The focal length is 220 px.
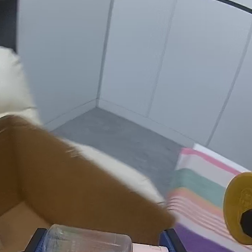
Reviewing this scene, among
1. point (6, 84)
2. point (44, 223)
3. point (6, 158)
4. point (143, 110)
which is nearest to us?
point (6, 158)

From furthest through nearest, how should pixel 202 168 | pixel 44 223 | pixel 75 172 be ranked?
pixel 202 168 > pixel 44 223 > pixel 75 172

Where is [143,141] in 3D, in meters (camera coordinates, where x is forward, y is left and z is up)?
(1.488, -0.121, -0.105)

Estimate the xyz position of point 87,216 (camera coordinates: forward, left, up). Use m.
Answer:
(0.306, 0.057, -0.134)

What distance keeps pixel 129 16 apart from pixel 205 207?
130.4 centimetres

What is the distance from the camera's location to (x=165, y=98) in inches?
58.48

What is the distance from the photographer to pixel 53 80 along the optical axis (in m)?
1.233

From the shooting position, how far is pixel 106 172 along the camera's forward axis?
255mm

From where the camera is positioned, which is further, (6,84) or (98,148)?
(98,148)

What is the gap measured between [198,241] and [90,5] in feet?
4.402

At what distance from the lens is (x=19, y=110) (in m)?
0.470

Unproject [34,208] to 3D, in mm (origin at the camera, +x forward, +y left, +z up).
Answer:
(405, 190, -166)

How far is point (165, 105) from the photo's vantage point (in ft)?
4.932

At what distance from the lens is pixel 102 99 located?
1.747 meters

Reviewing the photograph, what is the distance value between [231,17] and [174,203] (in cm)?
113.9

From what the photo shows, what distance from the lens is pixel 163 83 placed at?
1.449m

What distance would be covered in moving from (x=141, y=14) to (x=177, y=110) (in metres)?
0.691

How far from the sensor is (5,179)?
365 millimetres

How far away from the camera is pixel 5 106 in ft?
1.463

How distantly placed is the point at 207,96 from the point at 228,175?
2.723 feet

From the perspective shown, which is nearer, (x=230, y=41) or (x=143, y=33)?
(x=230, y=41)

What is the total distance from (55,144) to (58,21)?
101.8 cm

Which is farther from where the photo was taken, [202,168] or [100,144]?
[100,144]
